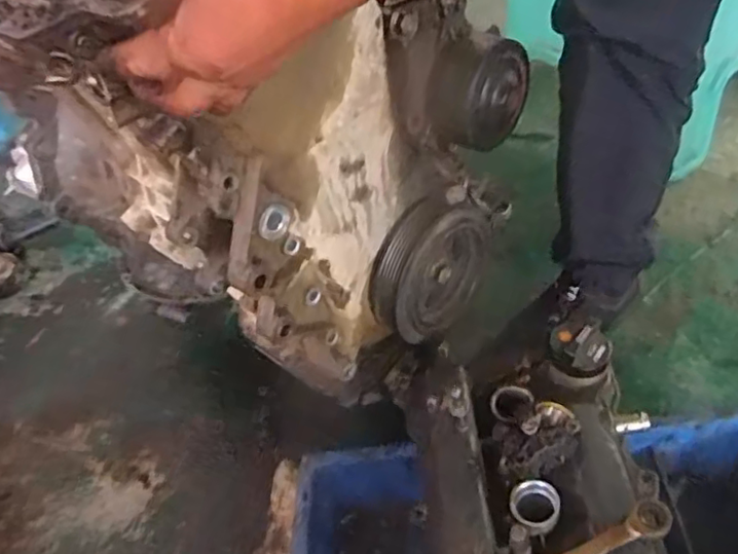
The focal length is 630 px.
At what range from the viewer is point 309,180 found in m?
0.45

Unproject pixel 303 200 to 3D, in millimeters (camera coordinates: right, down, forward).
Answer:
(-45, -52, 451)

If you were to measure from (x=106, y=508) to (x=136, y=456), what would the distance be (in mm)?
62

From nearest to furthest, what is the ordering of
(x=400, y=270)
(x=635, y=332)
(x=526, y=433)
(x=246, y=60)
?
(x=246, y=60) < (x=526, y=433) < (x=400, y=270) < (x=635, y=332)

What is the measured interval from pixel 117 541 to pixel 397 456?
12.27 inches

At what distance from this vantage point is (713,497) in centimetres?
56.4

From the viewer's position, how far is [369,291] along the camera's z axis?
53.9 cm

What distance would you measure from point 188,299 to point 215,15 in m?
0.65

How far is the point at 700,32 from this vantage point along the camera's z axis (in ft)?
1.54

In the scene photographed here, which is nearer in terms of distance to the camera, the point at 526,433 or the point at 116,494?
the point at 526,433

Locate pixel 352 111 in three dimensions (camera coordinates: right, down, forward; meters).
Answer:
(-0.011, -0.114, 0.446)

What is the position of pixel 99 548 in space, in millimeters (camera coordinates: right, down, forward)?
(-273, 278, 644)

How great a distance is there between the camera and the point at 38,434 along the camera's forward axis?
74.5cm

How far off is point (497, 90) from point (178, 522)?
529mm

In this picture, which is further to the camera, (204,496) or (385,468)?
(204,496)

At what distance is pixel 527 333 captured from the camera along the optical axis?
68.5 cm

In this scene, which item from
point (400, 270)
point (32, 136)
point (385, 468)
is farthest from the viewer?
point (32, 136)

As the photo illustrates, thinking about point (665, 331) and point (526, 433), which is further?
point (665, 331)

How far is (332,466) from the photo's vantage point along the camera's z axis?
574mm

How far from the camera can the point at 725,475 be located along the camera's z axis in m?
0.56

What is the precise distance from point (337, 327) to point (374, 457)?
0.440 feet

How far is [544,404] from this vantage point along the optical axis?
18.36 inches

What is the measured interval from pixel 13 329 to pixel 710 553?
86.1 cm
